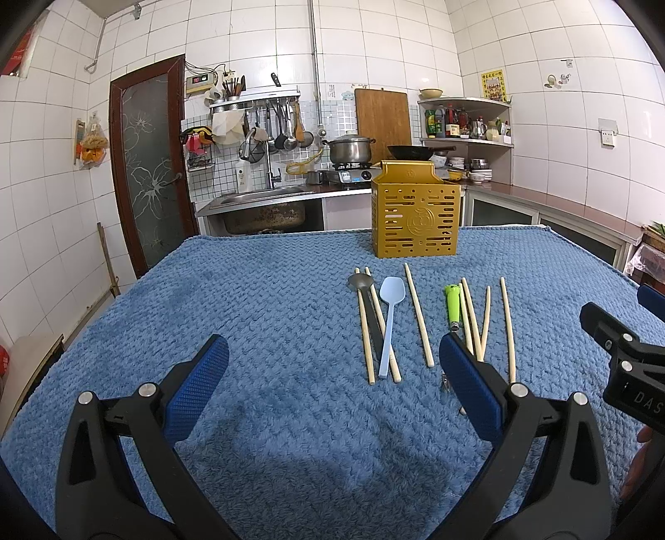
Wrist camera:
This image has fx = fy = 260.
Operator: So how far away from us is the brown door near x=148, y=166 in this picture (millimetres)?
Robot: 1379 millimetres
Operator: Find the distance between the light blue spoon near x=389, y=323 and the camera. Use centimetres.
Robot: 25.9 centimetres
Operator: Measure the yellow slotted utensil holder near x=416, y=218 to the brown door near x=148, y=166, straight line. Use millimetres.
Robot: 1845 millimetres
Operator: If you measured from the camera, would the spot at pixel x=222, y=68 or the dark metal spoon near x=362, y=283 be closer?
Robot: The dark metal spoon near x=362, y=283
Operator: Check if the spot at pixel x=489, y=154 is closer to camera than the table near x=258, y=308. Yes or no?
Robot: No
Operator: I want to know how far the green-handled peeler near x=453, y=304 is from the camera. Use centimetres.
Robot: 28.2 centimetres
